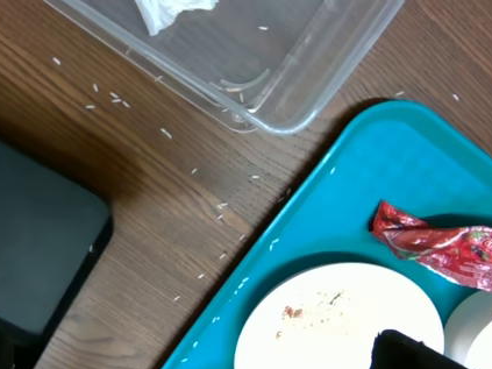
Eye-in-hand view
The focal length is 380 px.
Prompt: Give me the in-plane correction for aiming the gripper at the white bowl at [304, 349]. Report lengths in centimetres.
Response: The offset is 10 cm to the right and 19 cm down.

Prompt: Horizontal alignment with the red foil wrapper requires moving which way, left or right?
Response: Right for the red foil wrapper.

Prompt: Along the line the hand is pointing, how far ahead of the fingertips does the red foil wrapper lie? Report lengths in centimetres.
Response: About 18 cm along the axis.

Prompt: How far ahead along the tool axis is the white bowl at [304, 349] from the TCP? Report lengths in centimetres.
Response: I'd say 18 cm.

